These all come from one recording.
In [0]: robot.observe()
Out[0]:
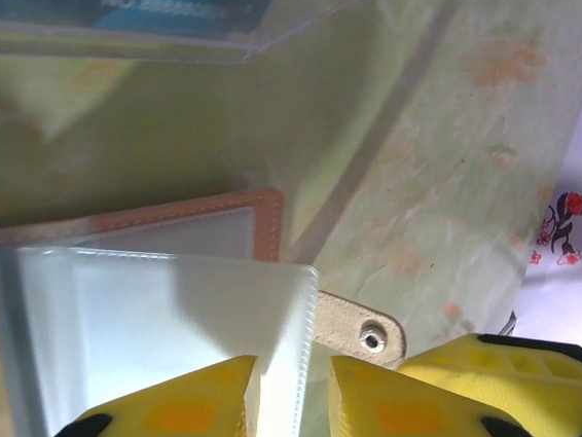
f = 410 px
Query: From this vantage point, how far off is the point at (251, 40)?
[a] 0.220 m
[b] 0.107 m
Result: [b] 0.107 m
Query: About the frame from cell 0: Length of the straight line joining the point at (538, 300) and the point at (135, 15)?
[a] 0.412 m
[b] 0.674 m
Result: [b] 0.674 m
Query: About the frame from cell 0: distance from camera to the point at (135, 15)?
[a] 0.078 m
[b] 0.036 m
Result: [a] 0.078 m
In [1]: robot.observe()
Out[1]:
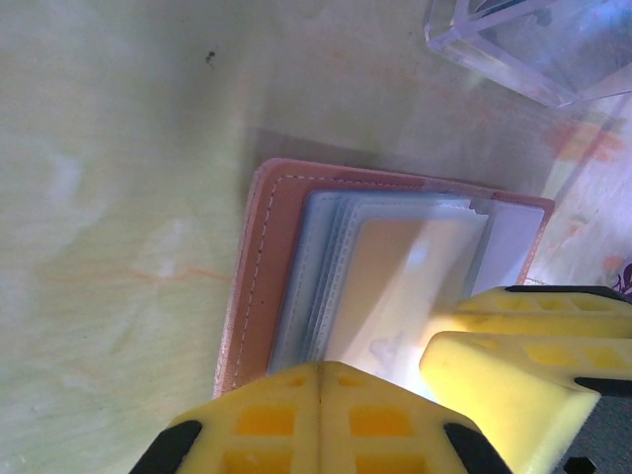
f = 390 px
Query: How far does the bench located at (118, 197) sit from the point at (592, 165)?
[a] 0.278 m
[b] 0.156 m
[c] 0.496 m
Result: [a] 0.278 m
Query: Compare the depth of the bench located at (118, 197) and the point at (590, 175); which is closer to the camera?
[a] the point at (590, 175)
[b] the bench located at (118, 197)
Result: [b] the bench located at (118, 197)
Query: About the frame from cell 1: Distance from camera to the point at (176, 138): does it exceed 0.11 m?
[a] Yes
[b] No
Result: [b] No
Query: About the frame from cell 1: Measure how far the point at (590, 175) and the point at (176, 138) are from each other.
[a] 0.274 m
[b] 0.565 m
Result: [a] 0.274 m
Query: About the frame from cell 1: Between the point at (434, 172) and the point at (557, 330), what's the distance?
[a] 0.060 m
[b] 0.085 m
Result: [a] 0.060 m
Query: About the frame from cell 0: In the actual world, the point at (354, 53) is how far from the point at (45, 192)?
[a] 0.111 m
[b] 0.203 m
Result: [a] 0.111 m
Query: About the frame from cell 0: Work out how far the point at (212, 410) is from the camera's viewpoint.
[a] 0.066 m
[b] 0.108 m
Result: [a] 0.066 m
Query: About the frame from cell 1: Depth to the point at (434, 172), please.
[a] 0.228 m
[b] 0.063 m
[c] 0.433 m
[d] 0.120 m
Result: [d] 0.120 m
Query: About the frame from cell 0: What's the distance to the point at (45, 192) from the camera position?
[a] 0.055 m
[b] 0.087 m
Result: [b] 0.087 m
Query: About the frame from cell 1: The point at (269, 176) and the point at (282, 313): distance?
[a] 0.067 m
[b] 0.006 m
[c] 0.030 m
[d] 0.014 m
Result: [c] 0.030 m
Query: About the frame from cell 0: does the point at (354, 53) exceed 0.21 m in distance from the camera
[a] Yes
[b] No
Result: [b] No
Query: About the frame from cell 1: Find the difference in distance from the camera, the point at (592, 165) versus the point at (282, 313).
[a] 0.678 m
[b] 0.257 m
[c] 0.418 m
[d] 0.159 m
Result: [d] 0.159 m
